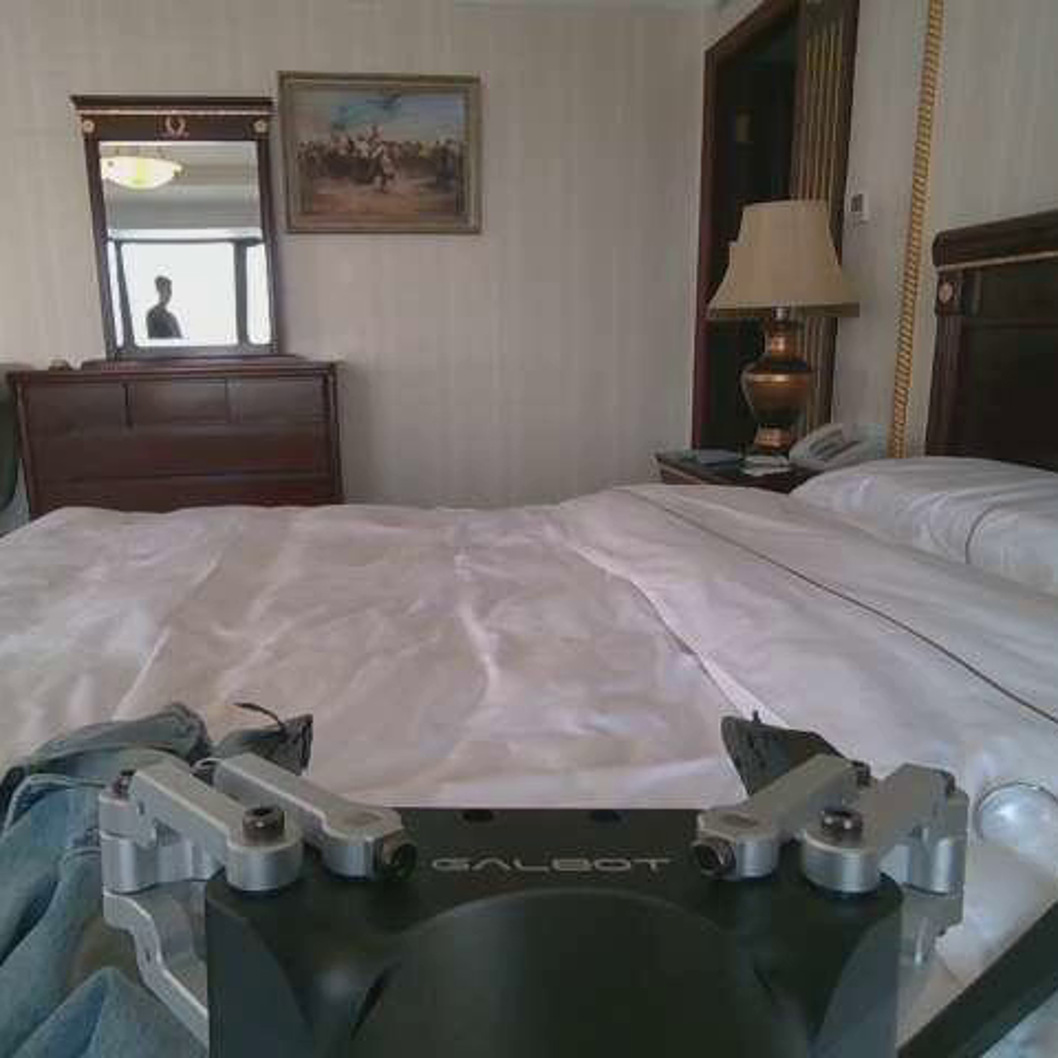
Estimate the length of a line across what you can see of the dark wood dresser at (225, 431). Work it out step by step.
Physical size ≈ 112.6 cm
Edge pixels: (23, 441), (336, 427)
Size in the image = √((336 − 23)² + (441 − 427)²) = 313 px
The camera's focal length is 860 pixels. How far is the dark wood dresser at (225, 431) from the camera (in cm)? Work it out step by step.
Depth = focal length × physical size / size in the image = 860 × 112.6 / 313 = 309.4 cm
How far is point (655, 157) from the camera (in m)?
3.656
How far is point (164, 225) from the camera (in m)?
3.420
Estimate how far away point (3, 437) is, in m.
3.245
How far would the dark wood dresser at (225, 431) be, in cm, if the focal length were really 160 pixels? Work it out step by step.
Depth = focal length × physical size / size in the image = 160 × 112.6 / 313 = 57.6 cm
